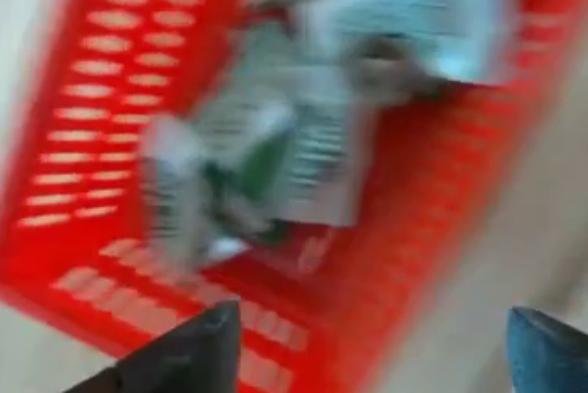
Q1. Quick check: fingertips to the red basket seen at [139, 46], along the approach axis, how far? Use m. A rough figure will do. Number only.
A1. 0.07

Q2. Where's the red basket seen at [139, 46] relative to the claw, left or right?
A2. left

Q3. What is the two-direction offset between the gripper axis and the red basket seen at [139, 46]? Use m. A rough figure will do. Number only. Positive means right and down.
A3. [-0.07, -0.06]

